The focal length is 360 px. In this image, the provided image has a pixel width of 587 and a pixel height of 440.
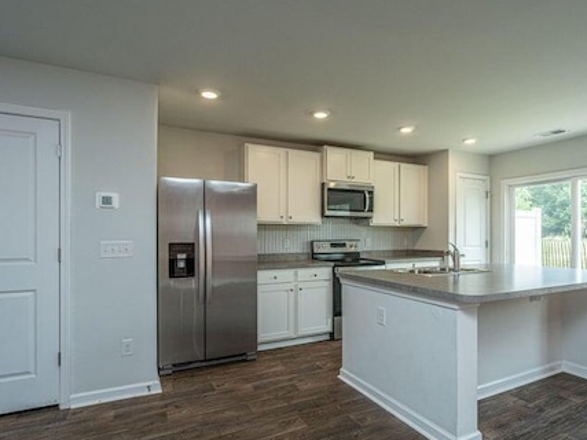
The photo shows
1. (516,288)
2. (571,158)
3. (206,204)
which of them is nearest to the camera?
(516,288)

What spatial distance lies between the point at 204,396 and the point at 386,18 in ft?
9.09

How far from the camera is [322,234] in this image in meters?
4.77

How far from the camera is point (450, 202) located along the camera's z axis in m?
4.87

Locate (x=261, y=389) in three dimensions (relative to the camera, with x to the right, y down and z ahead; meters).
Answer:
(-0.24, 1.33, 2.80)

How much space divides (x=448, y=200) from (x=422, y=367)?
3.23 metres

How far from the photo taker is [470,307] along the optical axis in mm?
1967

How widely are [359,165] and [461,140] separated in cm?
127

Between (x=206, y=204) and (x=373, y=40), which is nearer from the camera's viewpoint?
(x=373, y=40)

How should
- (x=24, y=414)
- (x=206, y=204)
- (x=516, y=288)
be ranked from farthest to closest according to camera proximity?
(x=206, y=204) → (x=24, y=414) → (x=516, y=288)

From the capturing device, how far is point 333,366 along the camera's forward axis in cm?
326

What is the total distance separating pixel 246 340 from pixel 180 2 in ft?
8.93

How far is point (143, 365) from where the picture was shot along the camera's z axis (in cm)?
279

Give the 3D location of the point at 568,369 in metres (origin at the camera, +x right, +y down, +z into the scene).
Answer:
(2.39, 1.30, 2.98)

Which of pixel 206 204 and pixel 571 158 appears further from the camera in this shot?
pixel 571 158

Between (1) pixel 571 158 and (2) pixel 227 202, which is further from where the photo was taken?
(1) pixel 571 158

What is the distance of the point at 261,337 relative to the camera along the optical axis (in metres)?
3.70

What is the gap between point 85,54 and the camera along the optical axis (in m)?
2.45

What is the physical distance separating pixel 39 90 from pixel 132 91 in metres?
0.58

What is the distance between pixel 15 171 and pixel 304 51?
81.2 inches

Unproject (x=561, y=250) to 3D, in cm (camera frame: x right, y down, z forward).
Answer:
(335, 39, 436)

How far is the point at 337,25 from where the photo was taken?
2051 millimetres

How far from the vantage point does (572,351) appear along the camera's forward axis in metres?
2.97
